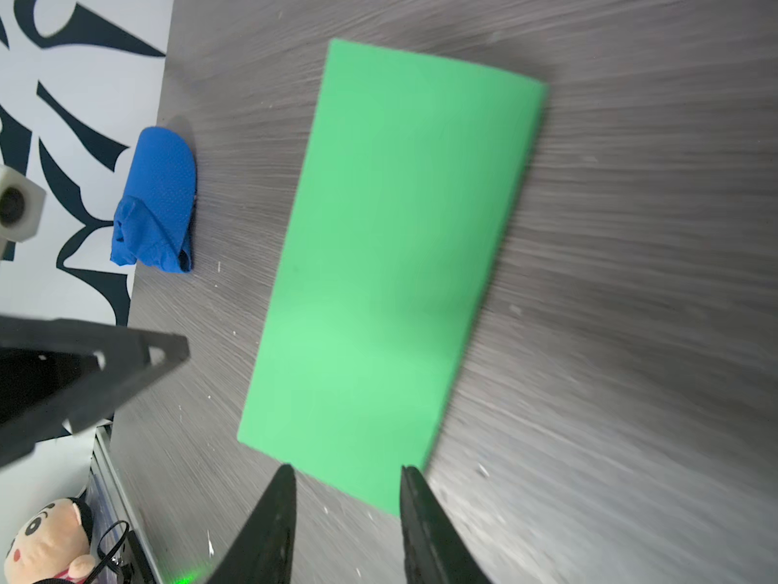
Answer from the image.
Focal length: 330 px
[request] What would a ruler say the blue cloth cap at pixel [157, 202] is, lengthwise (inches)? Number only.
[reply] 6.0
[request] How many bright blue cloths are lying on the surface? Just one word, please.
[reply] One
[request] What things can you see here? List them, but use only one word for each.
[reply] Folder, cloth, gripper, doll, table, cable
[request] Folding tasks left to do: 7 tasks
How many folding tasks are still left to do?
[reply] There are 7 folding tasks left to do.
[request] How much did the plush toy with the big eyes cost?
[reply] I can't tell the toy's price from a photo.
